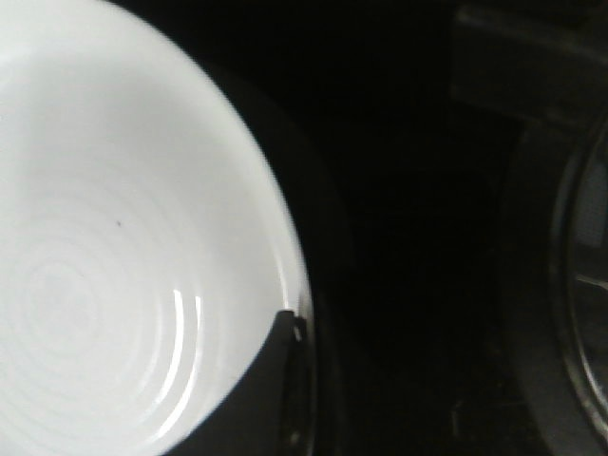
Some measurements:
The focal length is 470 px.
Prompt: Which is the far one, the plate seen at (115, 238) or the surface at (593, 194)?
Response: the plate seen at (115, 238)

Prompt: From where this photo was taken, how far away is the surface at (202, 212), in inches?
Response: approx. 5.5 in

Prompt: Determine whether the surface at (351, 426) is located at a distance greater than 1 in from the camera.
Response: yes

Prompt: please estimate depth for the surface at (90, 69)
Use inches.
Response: approx. 5.6 in

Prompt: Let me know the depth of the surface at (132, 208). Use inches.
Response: approx. 5.7 in

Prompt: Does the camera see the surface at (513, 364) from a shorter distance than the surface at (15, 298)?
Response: yes

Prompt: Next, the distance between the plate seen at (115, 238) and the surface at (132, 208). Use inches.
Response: approx. 0.5 in

